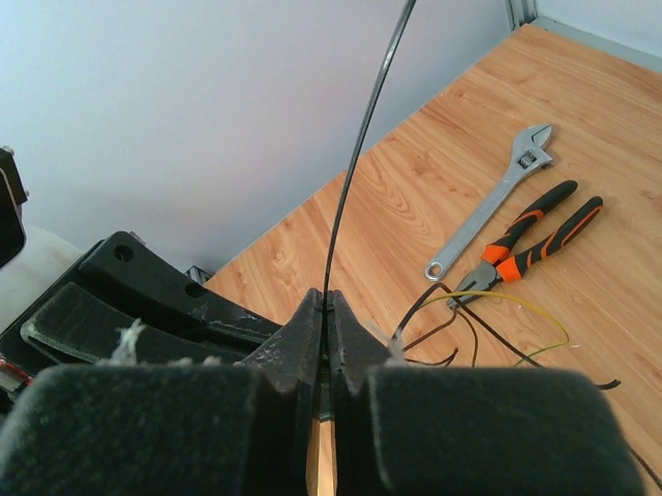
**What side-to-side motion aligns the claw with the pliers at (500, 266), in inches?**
right by 7.8 in

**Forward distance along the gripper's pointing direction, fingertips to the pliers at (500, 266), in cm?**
about 19.0 cm

